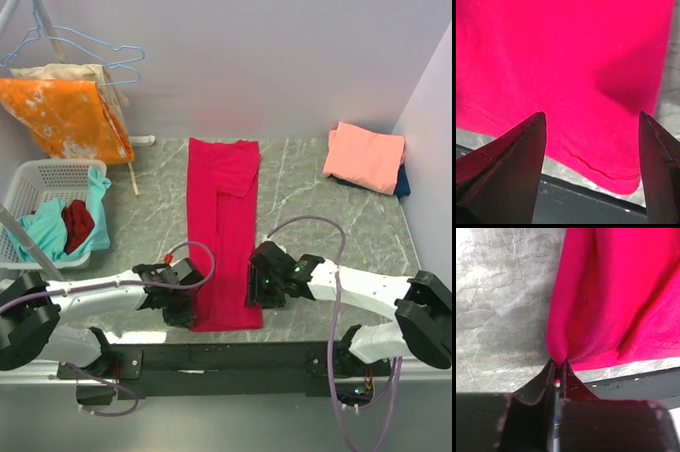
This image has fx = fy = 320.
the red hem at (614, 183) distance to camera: 8.0 inches
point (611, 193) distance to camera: 8.9 inches
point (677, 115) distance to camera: 6.3 inches
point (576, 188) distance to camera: 9.5 inches
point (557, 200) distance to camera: 10.2 inches
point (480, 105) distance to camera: 8.4 inches
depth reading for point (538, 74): 7.0 inches
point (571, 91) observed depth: 6.9 inches
